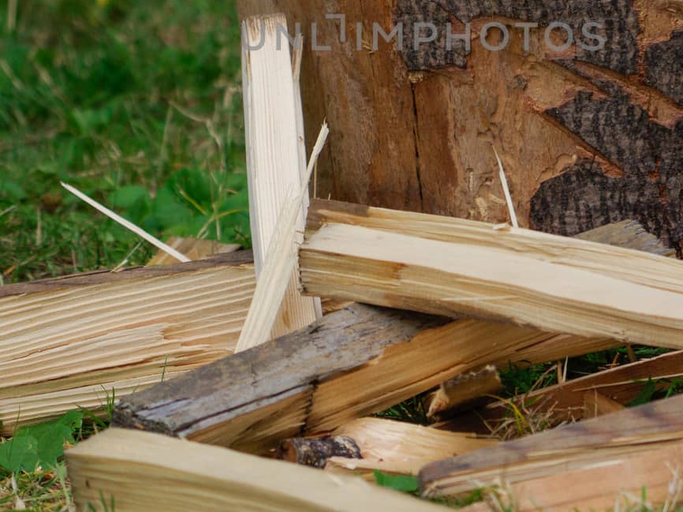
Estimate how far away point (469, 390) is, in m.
4.293
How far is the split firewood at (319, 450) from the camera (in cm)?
426.2
